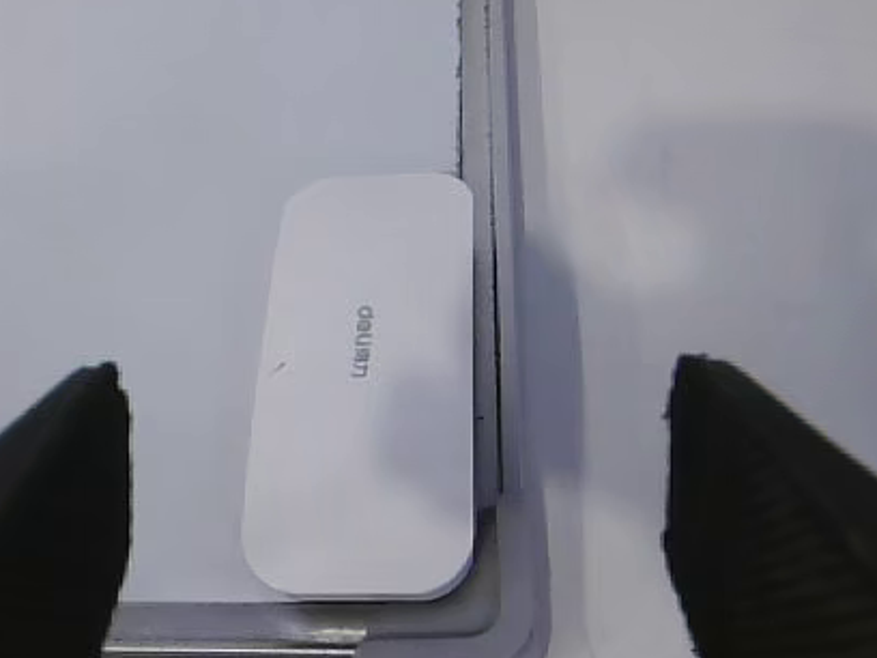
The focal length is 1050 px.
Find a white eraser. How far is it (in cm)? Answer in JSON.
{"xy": [366, 383], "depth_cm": 29.0}
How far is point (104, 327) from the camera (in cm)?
34.9
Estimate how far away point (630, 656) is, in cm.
28.1
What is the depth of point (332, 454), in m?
0.280
